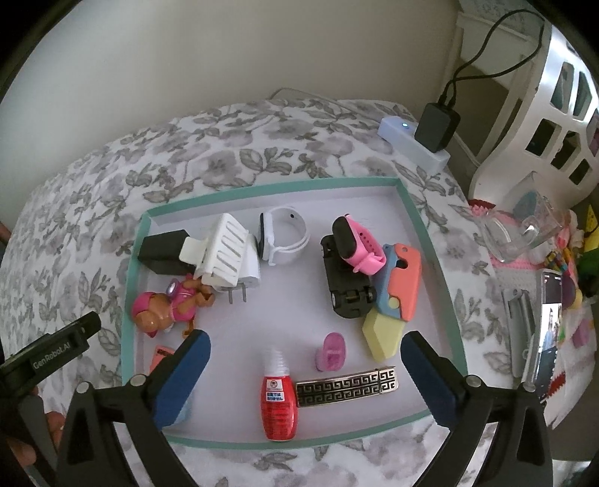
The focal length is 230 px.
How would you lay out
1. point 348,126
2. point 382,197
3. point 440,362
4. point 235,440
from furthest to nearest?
point 348,126 → point 382,197 → point 235,440 → point 440,362

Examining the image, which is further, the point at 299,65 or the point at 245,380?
the point at 299,65

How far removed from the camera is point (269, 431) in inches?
5.42

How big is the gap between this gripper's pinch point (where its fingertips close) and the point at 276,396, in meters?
0.065

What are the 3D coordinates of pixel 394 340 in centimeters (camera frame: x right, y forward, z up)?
(7.4, 16.9, -6.2)

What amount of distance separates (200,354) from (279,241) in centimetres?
14.8

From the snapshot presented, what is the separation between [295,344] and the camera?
18.2cm

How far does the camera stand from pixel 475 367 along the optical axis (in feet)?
0.549

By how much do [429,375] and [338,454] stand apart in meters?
0.136

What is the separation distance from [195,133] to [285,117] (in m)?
0.159

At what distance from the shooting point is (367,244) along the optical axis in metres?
0.209

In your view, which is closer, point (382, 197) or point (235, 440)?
point (235, 440)

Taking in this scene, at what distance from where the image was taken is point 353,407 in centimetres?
15.9

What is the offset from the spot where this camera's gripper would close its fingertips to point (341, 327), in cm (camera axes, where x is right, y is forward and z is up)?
(3.1, 5.9, -1.7)

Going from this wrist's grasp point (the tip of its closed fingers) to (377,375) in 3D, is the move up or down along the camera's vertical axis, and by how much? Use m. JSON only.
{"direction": "down", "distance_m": 0.050}

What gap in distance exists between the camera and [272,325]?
0.189 m

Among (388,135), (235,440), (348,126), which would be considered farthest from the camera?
(348,126)

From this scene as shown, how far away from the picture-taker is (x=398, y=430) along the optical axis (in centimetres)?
14.9

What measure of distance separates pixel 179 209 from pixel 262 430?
235 mm

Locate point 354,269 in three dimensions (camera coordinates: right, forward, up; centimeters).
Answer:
(3.9, 17.2, -0.4)

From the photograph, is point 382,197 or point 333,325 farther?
point 382,197

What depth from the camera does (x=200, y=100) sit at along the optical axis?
364 mm

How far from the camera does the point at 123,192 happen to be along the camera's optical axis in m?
0.271

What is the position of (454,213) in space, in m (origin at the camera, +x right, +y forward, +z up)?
(0.196, 0.249, 0.066)

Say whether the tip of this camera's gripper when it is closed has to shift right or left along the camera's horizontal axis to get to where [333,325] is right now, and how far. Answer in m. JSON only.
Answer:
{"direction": "right", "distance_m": 0.024}

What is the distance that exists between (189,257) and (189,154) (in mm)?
217

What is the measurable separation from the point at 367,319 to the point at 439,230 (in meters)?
0.149
